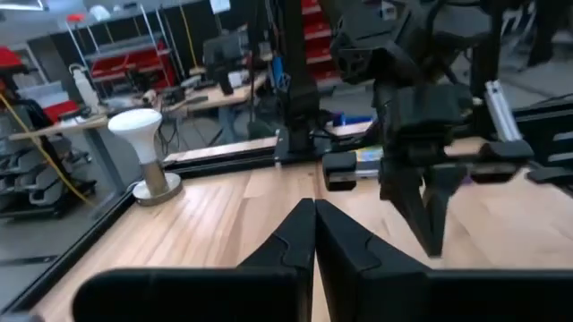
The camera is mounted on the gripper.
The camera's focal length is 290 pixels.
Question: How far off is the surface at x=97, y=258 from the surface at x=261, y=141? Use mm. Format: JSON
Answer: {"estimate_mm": 452}

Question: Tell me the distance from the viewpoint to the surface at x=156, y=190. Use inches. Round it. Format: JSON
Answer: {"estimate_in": 23}

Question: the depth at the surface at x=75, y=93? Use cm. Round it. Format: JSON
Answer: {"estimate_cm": 231}

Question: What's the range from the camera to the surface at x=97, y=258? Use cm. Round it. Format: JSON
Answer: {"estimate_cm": 46}

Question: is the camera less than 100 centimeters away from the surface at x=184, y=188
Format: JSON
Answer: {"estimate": true}

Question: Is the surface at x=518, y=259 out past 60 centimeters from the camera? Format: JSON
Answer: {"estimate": false}

